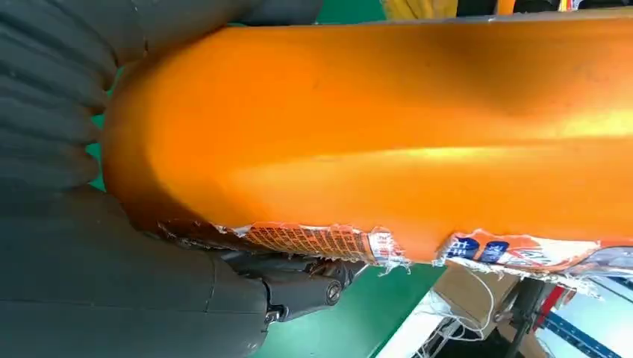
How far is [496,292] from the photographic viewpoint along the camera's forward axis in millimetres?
678

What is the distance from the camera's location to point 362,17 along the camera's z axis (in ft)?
0.911

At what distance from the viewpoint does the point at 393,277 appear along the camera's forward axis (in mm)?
581

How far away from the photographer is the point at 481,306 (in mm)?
681

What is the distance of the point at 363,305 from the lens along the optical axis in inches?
22.22
